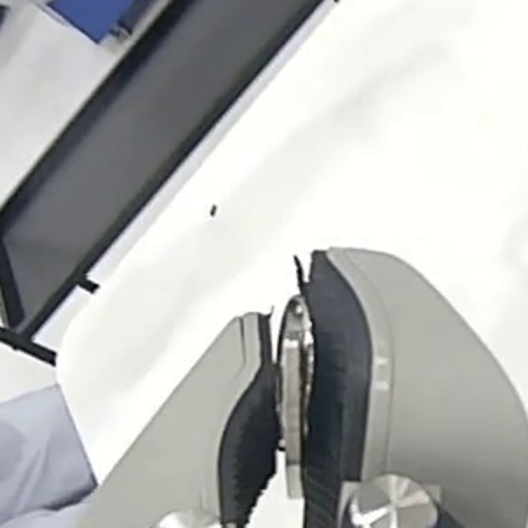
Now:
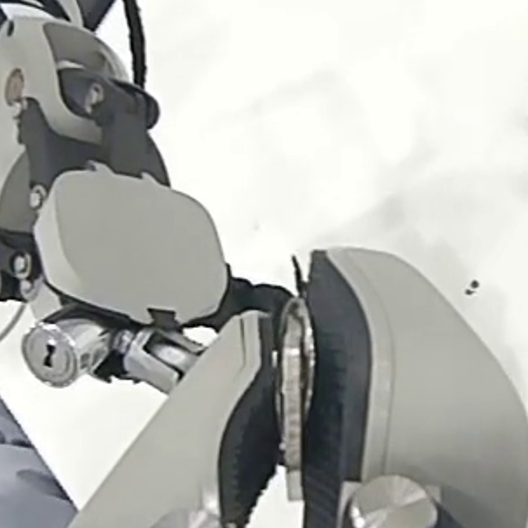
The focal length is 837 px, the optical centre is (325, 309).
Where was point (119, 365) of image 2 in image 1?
out of view
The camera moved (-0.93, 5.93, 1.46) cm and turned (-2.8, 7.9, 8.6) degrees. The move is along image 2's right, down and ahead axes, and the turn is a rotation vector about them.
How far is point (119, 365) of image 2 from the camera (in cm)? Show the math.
In image 1: out of view, so can't triangulate
Estimated depth ≈ 23.2 cm
